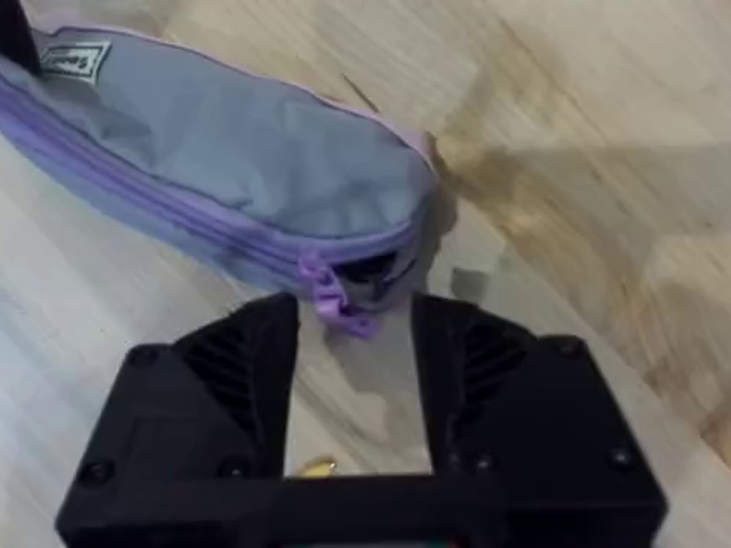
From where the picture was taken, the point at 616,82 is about 24 centimeters away.
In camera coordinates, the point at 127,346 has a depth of 32 centimeters.
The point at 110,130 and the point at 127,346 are 16 centimeters apart.
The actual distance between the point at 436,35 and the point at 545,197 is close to 9 centimeters.
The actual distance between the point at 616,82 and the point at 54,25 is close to 28 centimeters.
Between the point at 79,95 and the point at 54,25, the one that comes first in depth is the point at 79,95.
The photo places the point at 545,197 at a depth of 26 centimeters.
